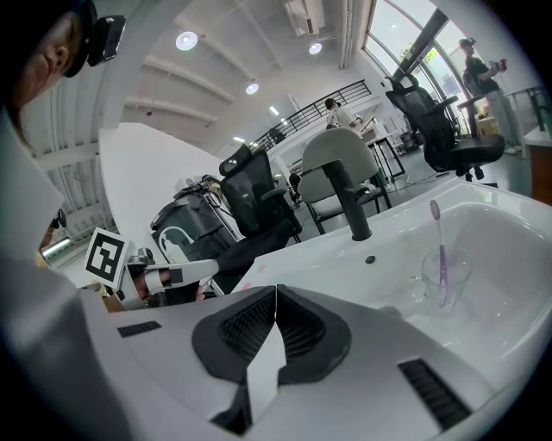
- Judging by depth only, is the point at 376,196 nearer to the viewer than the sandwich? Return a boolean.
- No sandwich in view, so I can't say.
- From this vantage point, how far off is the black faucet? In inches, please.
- Looks like 9.6 in.
